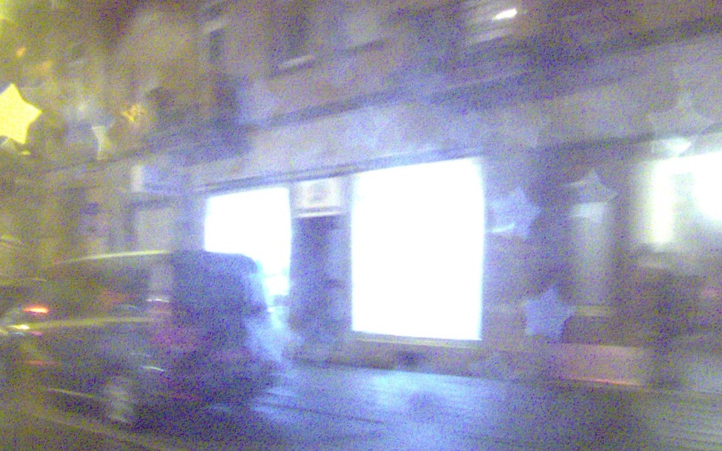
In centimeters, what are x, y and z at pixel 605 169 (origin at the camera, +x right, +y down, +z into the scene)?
(309, -69, 877)

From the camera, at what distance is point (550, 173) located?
9.15m

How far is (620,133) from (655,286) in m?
1.87

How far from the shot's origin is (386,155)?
1016cm

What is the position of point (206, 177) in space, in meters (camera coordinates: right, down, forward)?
(-3.04, -0.91, 13.02)

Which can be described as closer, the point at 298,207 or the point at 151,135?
the point at 298,207

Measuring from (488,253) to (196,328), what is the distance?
14.7 ft

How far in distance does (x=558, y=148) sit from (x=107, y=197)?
34.0 feet

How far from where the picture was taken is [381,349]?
33.6 feet

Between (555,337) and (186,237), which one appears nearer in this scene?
(555,337)

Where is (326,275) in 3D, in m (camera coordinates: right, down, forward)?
(-0.63, 0.88, 11.99)

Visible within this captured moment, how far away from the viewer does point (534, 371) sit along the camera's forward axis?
8.81 m

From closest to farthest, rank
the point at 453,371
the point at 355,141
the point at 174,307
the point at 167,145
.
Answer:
the point at 174,307 → the point at 453,371 → the point at 355,141 → the point at 167,145

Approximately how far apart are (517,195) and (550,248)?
0.82 m

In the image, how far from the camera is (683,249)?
8.72 metres

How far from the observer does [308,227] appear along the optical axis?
38.3ft

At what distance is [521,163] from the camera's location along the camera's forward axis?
9097mm

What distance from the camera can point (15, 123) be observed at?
18364 mm

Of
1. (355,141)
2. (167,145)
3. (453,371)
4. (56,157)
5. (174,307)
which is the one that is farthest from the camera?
(56,157)

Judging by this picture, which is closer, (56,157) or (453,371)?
(453,371)

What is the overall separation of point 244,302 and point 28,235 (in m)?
13.6

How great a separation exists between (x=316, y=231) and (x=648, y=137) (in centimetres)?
556

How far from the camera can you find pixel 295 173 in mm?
11494
